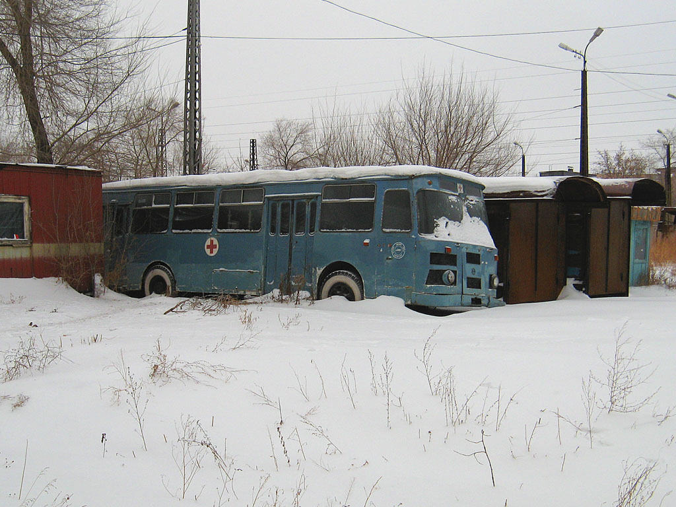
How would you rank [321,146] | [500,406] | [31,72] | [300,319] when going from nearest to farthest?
[500,406] < [300,319] < [31,72] < [321,146]

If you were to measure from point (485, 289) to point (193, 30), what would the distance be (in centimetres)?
1170

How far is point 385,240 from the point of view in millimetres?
10383

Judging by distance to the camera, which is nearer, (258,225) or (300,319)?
(300,319)

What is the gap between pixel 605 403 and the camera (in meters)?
4.76

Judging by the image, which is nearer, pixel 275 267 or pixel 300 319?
pixel 300 319

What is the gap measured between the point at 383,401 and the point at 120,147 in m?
16.7

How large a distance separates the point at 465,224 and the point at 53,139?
41.7 ft

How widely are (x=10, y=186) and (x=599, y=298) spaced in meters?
13.0

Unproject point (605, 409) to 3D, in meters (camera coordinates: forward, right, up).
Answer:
(4.67, 2.12, -1.24)

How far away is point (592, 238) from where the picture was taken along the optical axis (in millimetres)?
13641

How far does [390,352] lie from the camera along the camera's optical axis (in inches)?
250

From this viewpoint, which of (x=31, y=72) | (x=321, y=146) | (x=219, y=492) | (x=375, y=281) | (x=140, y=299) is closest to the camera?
(x=219, y=492)

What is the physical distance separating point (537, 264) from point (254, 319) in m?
7.46

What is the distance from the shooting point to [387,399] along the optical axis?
497 cm

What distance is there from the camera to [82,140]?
1811 cm

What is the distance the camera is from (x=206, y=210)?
42.4 feet

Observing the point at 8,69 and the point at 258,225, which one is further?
the point at 8,69

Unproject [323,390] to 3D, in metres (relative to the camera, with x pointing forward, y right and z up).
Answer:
(4.98, -0.13, -1.16)

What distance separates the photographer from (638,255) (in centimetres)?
1702

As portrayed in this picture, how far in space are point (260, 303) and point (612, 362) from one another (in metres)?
6.62

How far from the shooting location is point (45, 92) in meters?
16.6

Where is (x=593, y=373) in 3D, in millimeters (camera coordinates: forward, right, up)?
(5438, 2361, -1112)
